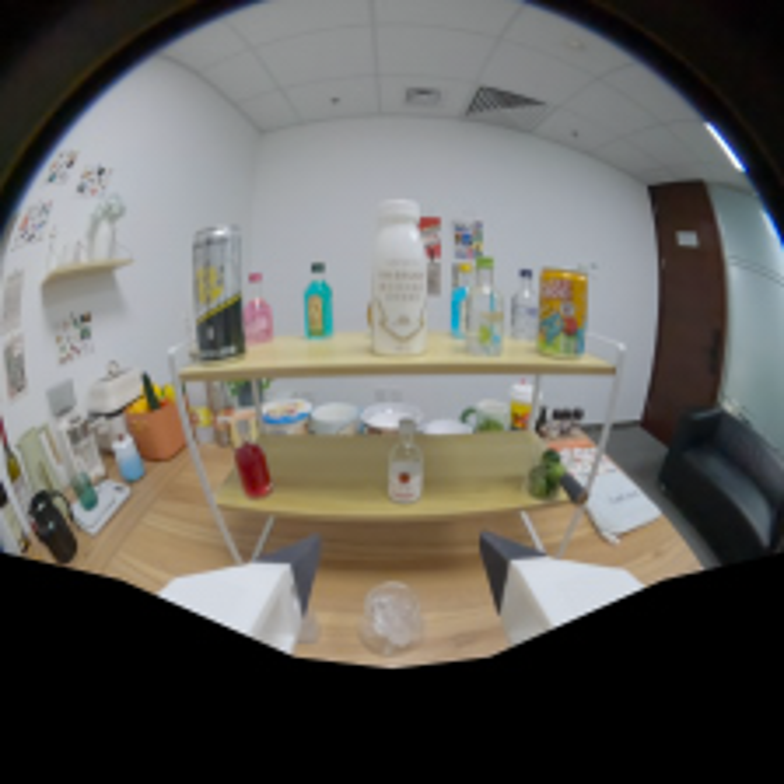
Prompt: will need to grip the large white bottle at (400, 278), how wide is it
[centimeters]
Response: about 4.7 cm

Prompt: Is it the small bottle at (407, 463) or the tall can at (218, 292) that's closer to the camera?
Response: the tall can

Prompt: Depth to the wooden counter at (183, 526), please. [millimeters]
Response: about 453 mm

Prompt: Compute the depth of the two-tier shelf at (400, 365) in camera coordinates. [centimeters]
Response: about 26.5 cm

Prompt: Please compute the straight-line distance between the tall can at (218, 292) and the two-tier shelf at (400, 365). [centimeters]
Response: about 19.3 cm

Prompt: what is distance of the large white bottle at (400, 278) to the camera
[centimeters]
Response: about 25.6 cm

